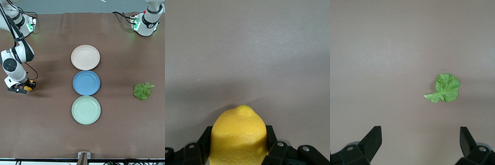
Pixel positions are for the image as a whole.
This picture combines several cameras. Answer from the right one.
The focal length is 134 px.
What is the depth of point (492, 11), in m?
0.57
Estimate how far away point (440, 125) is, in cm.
62.6
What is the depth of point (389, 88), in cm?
60.1
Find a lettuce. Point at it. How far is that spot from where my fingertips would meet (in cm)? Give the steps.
Where the fingertips would meet: at (420, 134), depth ~ 16.4 cm
Lettuce: at (444, 88), depth ~ 58.9 cm
Forward = object depth - fingertip depth = 58.9 - 16.4 = 42.5 cm
Right of the fingertips ~ 7.9 cm
Down from the fingertips ~ -4.2 cm
Total distance = sqrt(forward**2 + right**2 + down**2) = sqrt(42.5**2 + 7.9**2 + (-4.2)**2) = 43.4 cm
